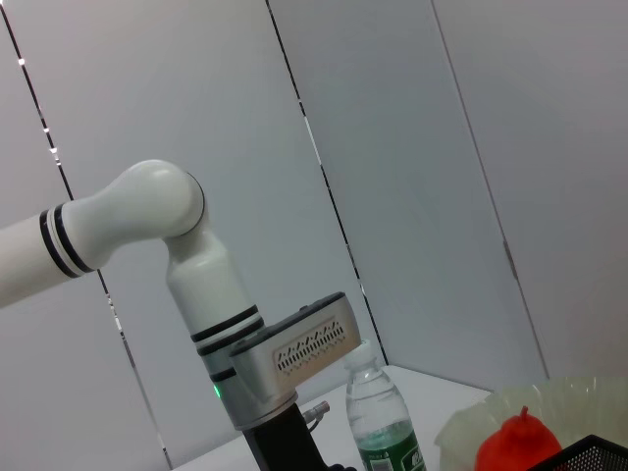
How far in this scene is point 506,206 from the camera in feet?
2.212

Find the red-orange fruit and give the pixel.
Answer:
(516,442)

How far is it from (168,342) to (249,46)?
0.512 meters

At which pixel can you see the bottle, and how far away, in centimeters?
(378, 421), 58.1 centimeters

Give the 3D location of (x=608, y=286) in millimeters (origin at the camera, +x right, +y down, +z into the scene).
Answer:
(281, 48, 584)

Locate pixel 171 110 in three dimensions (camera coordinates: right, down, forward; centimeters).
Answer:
(-24.0, -20.4, 96.0)

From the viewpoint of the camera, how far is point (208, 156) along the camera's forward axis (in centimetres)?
97.8

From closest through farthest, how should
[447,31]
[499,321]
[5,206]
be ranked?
[447,31], [499,321], [5,206]

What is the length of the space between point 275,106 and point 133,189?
0.618 metres

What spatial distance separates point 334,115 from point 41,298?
52.0cm

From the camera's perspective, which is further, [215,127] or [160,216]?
[215,127]

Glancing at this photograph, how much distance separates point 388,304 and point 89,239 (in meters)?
0.628

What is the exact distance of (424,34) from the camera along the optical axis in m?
0.704

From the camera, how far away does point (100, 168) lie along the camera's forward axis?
914 millimetres

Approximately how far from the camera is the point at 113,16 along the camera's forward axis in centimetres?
93.1

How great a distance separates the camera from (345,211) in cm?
102.8

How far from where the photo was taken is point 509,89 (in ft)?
2.016

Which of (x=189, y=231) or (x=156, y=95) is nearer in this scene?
(x=189, y=231)

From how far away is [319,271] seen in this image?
1.042 metres

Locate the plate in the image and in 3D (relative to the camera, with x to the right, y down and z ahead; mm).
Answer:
(560, 401), at (259, 178, 648)
